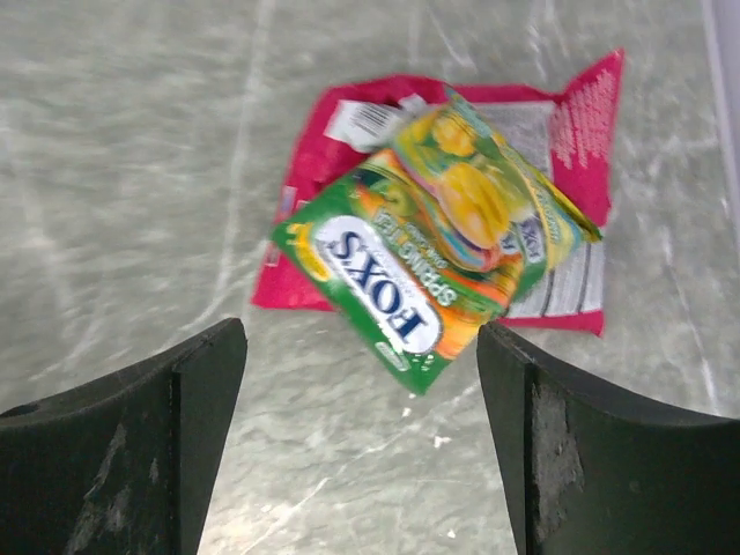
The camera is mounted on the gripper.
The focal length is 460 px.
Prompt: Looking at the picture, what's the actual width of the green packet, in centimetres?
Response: 13.9

